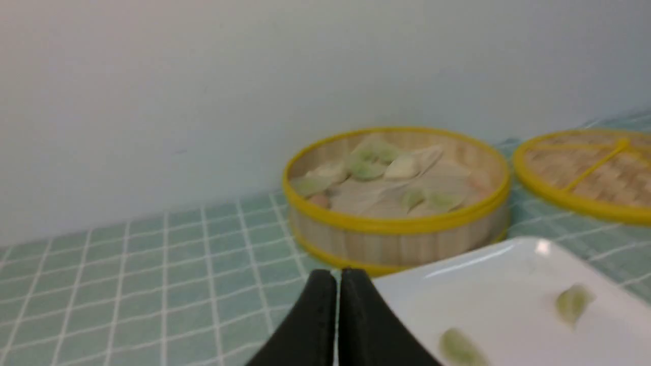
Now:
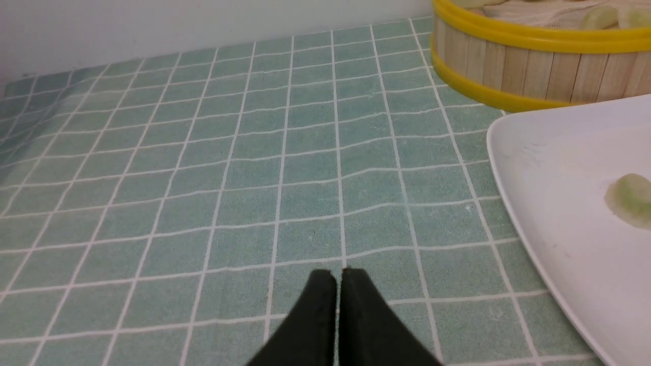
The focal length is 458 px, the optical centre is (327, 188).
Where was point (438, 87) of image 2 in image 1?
[300, 257]
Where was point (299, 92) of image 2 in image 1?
[175, 271]
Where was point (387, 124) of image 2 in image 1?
[259, 296]
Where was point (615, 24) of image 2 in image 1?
[423, 200]
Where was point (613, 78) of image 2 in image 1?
[424, 249]
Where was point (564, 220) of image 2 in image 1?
out of view
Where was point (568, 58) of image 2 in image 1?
[390, 238]
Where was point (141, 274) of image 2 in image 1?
out of view
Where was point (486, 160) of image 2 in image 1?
hidden
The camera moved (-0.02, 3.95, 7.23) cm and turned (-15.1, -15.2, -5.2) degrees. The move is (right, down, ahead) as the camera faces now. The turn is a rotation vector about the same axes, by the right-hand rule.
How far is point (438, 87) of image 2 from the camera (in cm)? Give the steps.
Match in image 1: (300, 257)
Lens distortion: small
Without the rotation = (300, 257) rotated by (15.1, 15.2, 5.2) degrees = (423, 138)
Disparity in y = 138 - 87 = 51 px
Pixels from centre = 138 - 188 = -50 px
Depth = (focal length * move down - pixels from centre * move ahead) / disparity = (458 * 3.95 - (-50) * 7.23) / 51 = (1809.1 - (-361.5)) / 51 = 2170.6 / 51 = 42.6 cm
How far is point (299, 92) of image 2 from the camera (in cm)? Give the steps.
Match in image 1: (175, 271)
Lens distortion: small
Without the rotation = (175, 271) rotated by (15.1, 15.2, 5.2) degrees = (302, 140)
Disparity in y = 140 - 92 = 48 px
Pixels from centre = 140 - 188 = -48 px
Depth = (focal length * move down - pixels from centre * move ahead) / disparity = (458 * 3.95 - (-48) * 7.23) / 48 = (1809.1 - (-347.04)) / 48 = 2156.14 / 48 = 44.9 cm
